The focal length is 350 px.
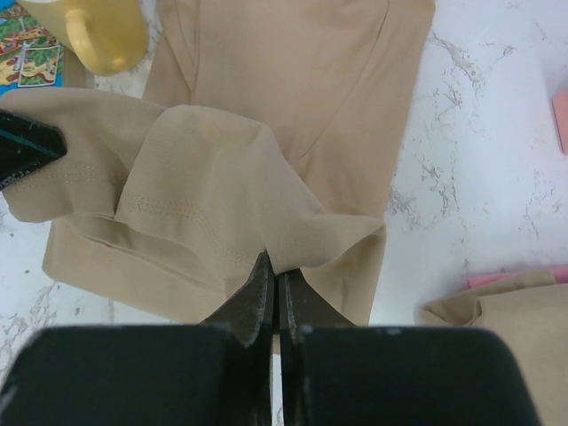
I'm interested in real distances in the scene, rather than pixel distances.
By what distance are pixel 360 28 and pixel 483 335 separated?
1.148ft

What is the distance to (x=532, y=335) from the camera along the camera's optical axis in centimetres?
24.3

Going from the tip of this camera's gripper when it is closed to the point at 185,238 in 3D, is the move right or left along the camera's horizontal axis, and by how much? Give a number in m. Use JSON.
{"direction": "left", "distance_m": 0.047}

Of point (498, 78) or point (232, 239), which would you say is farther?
point (498, 78)

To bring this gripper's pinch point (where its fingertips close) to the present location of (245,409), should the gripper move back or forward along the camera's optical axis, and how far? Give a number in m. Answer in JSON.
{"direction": "back", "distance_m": 0.095}

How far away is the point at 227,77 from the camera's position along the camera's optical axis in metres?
0.314

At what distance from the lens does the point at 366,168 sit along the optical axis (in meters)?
0.301

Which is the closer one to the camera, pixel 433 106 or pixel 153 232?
pixel 153 232

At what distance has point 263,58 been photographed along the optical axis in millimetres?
327

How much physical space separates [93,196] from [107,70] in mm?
153

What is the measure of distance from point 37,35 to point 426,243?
40.3 cm

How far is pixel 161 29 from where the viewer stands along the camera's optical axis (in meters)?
0.344

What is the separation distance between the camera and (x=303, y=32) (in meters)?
0.334

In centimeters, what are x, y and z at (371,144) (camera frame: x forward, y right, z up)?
(30.1, 7.7, 6.0)

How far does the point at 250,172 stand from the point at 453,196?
0.768 ft

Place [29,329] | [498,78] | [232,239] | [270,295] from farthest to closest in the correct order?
[498,78], [29,329], [232,239], [270,295]

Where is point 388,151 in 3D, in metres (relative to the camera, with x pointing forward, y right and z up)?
(0.298, 0.091, 0.054)

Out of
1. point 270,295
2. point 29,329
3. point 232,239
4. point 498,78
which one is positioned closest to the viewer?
point 270,295

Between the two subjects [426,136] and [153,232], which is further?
[426,136]

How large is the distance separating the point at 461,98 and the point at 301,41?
0.535 feet

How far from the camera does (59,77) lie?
30.4 cm

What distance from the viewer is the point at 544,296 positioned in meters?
0.251

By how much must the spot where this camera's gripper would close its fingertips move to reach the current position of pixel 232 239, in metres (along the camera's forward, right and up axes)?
(0.009, -0.021, 0.009)

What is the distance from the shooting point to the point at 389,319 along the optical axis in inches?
11.61

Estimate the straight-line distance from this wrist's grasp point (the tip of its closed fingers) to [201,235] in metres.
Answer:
0.044

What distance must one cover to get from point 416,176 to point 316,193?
95mm

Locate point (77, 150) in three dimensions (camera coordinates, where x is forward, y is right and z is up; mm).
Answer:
(161, -96, 30)
